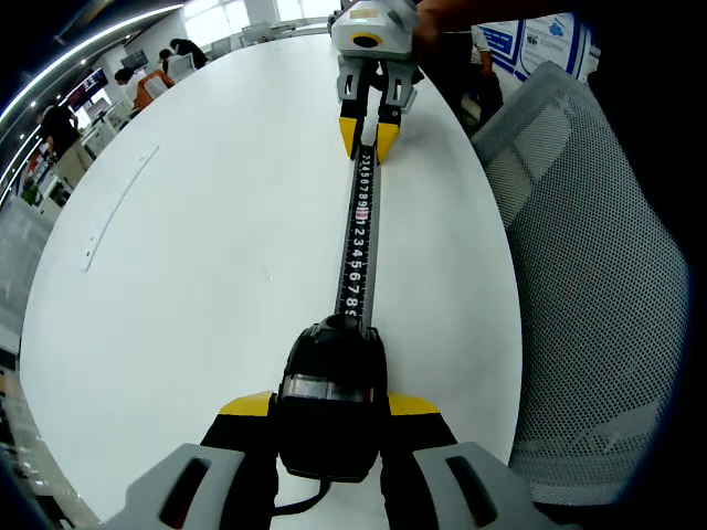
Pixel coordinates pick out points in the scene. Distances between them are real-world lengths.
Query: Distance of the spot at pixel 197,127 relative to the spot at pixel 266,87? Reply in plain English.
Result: It's about 7.3 inches.
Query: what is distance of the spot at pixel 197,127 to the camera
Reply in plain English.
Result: Around 13.3 inches.
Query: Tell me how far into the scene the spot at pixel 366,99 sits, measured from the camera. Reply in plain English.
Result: The spot at pixel 366,99 sits about 8.1 inches away.
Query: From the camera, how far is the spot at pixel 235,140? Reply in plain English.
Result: It's roughly 11.3 inches from the lens.
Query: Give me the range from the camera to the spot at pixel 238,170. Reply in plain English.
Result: That's 10.0 inches.
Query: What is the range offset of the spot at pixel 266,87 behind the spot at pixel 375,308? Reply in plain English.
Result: Roughly 8.1 inches.
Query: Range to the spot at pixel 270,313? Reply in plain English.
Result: It's 7.1 inches away.
